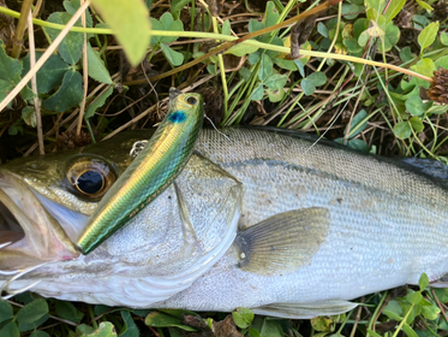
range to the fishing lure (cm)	25.0
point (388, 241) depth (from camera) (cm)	36.5
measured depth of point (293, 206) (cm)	33.2
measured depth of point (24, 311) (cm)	29.7
